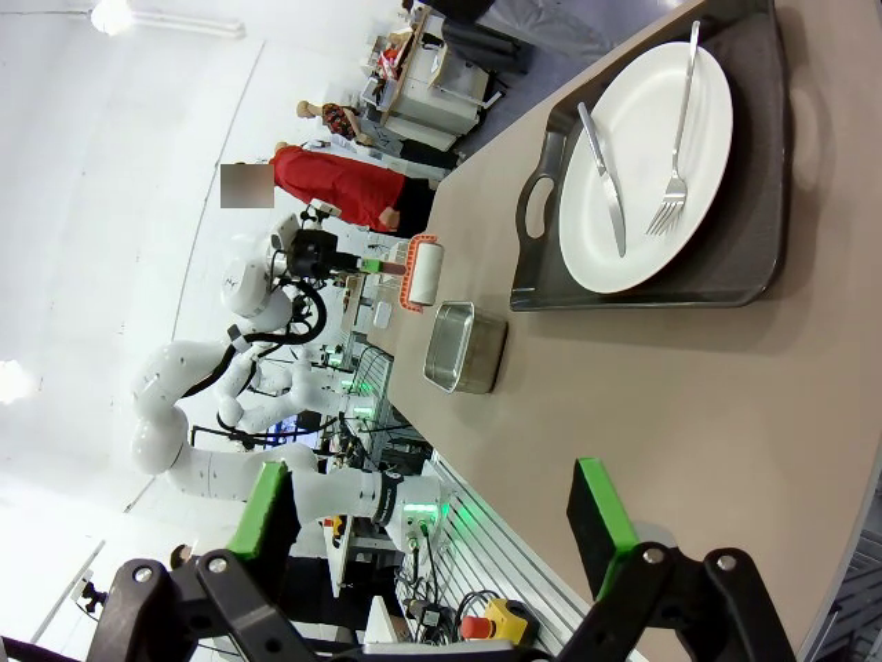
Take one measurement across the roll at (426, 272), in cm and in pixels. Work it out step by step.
Real size ≈ 10.4 cm
Edges: (420, 304), (432, 243)
Size in pixels = √((432 - 420)² + (304 - 243)²) = 62 px
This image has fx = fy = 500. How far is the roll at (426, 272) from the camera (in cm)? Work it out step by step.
Depth = focal length · real size / size in pixels = 500 · 10.4 / 62 = 83.9 cm
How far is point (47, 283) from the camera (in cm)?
396.1
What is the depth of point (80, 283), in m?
4.105
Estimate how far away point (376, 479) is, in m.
1.113
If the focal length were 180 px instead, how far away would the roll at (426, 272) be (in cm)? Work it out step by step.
Depth = focal length · real size / size in pixels = 180 · 10.4 / 62 = 30.2 cm
